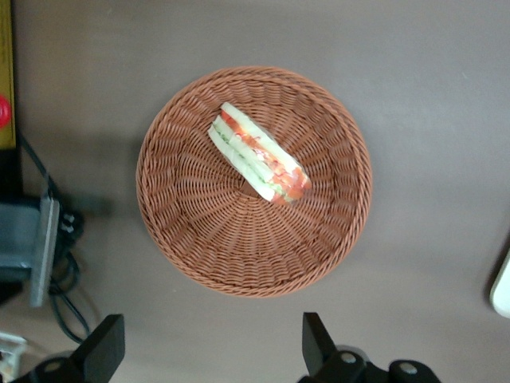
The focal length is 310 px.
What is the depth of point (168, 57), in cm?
40.4
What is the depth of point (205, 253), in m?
0.438
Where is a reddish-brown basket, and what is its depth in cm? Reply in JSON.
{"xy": [190, 240], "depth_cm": 43.7}
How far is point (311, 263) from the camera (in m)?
0.413
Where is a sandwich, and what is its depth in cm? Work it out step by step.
Pixel: (258, 163)
Edge pixels: (240, 172), (273, 138)
Size in the image = √((273 - 240)² + (172 - 138)²) = 47 px
Actual size ≈ 5.0 cm
Depth = focal length × actual size / size in the image = 310 × 5.0 / 47 = 33.0 cm
